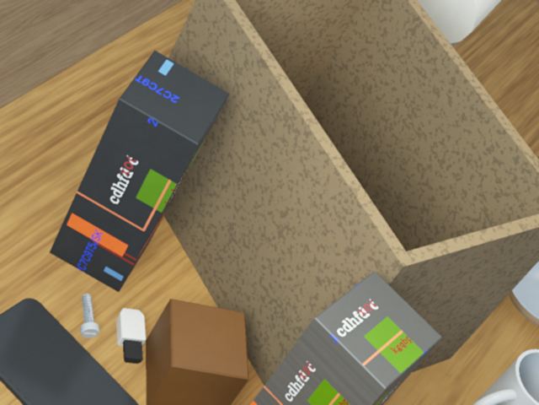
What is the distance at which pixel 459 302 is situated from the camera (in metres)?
1.07

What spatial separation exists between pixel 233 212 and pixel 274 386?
19.8cm

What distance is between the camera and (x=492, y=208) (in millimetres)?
1113

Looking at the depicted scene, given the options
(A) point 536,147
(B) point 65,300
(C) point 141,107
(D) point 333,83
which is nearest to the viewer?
(C) point 141,107

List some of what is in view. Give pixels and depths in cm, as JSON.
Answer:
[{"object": "bolt", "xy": [89, 323], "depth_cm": 104.9}, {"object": "box", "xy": [137, 169], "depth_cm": 100.1}]

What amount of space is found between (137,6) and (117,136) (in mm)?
1764

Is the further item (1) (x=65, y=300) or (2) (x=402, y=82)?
(2) (x=402, y=82)

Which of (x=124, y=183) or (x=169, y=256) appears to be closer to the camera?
(x=124, y=183)

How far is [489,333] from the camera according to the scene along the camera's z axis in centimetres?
124.5

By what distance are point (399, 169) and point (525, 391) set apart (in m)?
0.23

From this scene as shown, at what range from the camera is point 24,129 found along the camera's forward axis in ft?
3.85

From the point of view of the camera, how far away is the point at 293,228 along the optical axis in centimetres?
102.7

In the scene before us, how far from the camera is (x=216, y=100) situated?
1.00 metres

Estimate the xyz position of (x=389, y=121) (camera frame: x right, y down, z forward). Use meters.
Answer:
(0.111, -0.074, 1.195)

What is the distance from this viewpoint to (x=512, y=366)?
1132mm

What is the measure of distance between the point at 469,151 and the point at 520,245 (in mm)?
120

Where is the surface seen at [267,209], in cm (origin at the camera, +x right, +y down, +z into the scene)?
(-0.2, 0.6, 104.9)

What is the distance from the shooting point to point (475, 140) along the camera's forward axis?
111.4cm
